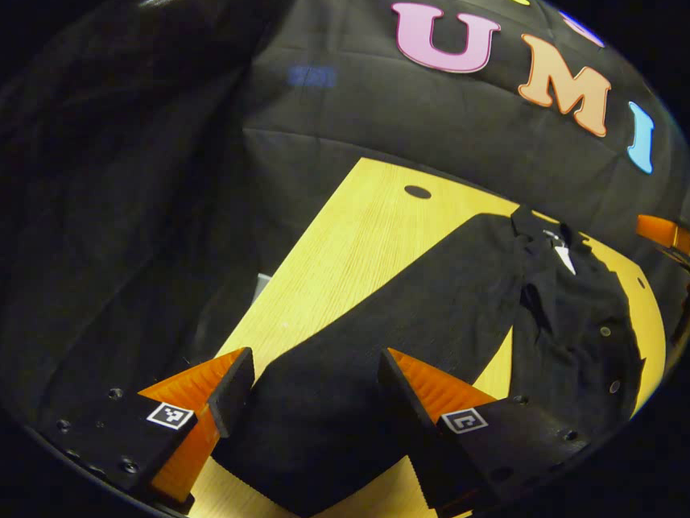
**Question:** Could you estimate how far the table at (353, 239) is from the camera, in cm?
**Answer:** 28.6 cm

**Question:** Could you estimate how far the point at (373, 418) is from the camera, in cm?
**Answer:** 13.1 cm

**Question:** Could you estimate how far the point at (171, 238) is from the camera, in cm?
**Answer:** 44.3 cm

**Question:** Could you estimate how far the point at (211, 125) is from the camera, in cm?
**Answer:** 45.6 cm

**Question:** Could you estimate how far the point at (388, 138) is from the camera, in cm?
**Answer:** 62.3 cm

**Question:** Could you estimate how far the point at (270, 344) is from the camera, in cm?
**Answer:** 16.8 cm

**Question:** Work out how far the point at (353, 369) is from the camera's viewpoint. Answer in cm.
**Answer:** 16.1 cm

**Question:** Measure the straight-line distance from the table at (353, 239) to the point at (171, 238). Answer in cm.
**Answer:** 40.5 cm

